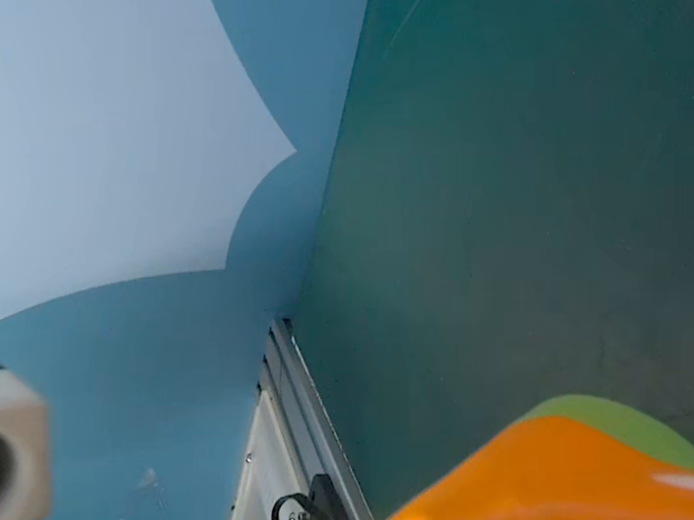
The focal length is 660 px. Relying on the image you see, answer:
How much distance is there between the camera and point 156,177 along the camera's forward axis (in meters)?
0.604

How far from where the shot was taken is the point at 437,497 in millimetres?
94

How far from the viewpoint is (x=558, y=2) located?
0.307 meters

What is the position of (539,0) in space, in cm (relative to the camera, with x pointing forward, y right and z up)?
(32.2, 9.6, 12.0)

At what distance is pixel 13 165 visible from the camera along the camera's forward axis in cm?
56.9

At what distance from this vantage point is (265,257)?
0.657m

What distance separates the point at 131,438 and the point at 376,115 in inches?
15.90

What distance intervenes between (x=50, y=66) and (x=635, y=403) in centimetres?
50.8

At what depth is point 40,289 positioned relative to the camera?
608 millimetres

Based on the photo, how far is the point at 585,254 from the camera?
27.0cm

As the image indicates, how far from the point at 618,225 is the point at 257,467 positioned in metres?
0.527

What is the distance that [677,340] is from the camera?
0.221 metres

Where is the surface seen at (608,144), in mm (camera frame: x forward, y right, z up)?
(264, 107, 44)

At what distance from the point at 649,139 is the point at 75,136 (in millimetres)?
480

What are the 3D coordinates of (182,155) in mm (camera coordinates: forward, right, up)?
(604, -145, 89)

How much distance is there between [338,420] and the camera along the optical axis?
1.646ft

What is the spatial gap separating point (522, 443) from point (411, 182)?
1.106ft
